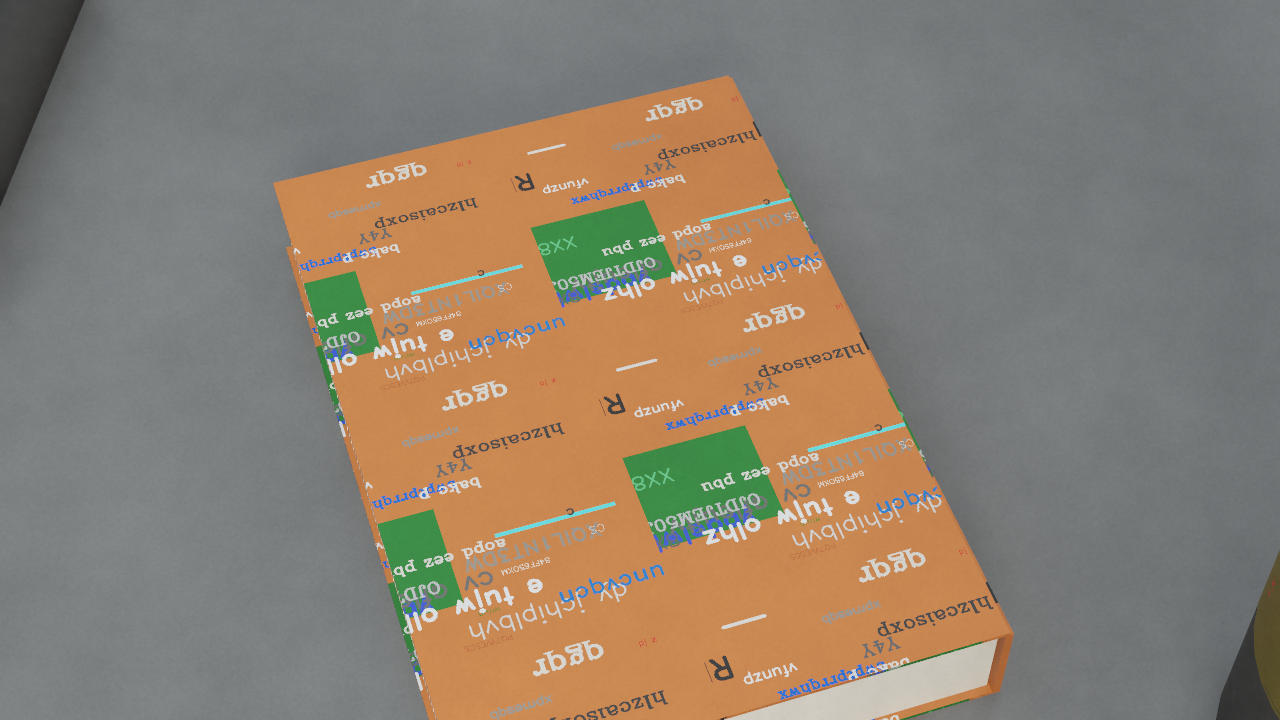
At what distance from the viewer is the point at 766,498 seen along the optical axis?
0.501 meters

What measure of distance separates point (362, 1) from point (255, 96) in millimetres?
48

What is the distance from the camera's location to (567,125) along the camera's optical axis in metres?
0.576

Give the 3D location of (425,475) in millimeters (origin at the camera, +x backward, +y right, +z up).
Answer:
(-505, -50, -27)

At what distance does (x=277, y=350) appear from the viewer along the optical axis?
0.562 meters

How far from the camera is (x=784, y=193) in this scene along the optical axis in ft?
1.837

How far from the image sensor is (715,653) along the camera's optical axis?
0.475m

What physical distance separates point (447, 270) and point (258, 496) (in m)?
0.073

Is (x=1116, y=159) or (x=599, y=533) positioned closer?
(x=599, y=533)

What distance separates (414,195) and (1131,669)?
0.214 metres

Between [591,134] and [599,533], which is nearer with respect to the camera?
[599,533]

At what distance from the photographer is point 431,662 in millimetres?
474

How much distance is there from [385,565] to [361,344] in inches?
2.14

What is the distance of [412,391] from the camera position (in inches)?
20.49

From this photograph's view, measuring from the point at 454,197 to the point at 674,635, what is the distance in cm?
14.2

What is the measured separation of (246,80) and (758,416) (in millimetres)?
202

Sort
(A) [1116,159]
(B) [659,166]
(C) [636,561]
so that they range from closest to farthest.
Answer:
(C) [636,561] → (B) [659,166] → (A) [1116,159]

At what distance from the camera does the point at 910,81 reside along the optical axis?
2.043ft

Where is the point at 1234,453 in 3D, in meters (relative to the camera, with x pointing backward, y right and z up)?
(-0.540, 0.148, -0.023)

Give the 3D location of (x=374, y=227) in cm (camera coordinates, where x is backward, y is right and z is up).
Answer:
(-55.3, -6.8, 3.4)

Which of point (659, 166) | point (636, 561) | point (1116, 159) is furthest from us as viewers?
point (1116, 159)

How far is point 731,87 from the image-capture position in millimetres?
584

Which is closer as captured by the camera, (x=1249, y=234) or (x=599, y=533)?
(x=599, y=533)
